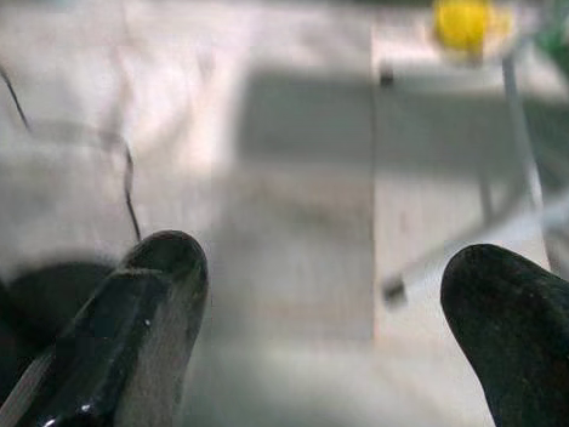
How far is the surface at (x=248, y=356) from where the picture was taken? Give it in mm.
740 millimetres
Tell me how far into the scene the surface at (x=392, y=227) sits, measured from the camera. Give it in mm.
846 millimetres
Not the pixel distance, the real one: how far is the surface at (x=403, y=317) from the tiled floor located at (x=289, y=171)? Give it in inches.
12.8 inches
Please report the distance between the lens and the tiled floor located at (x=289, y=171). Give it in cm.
90.2 centimetres
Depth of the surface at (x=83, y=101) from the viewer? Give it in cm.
98.6 centimetres
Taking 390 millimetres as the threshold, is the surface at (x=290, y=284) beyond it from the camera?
yes
